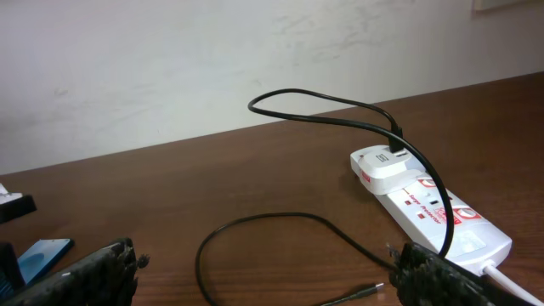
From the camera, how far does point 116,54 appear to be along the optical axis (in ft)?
1.891

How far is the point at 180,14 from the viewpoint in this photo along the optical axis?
1.739ft

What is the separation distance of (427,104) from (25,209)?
0.660 metres

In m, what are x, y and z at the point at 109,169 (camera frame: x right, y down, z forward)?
(-0.361, 0.038, 0.618)

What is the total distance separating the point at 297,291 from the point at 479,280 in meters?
0.224

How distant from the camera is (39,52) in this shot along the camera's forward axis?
1.921 ft

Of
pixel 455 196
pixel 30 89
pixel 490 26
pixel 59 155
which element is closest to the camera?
pixel 455 196

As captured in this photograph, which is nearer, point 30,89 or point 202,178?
point 202,178

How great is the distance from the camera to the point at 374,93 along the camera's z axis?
58.1cm

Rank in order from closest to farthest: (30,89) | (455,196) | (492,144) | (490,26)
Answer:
(455,196)
(492,144)
(490,26)
(30,89)

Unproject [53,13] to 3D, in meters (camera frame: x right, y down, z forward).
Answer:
(-0.430, -0.278, 0.546)

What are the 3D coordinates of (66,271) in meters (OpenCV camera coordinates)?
(-0.050, 0.029, 0.067)

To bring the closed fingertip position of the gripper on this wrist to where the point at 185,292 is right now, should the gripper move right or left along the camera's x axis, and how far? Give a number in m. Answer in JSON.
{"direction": "left", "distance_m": 0.089}

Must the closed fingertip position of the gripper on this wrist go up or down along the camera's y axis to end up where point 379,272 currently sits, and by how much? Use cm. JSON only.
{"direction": "down", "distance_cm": 7.9}

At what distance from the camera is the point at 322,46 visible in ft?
1.779

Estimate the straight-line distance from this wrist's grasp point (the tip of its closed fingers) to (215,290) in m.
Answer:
0.228

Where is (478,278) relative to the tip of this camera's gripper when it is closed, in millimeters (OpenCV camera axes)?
(51, -4, -28)

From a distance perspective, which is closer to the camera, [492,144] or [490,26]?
[492,144]

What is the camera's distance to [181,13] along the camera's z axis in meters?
0.528

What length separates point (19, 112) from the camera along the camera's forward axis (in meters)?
0.660

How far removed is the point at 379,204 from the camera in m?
0.334

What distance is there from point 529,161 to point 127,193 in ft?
1.995

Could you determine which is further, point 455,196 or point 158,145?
point 158,145

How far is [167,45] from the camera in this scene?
22.03 inches

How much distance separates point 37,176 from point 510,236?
0.918 meters

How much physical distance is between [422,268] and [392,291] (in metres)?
0.195

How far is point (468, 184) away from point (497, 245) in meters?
0.115
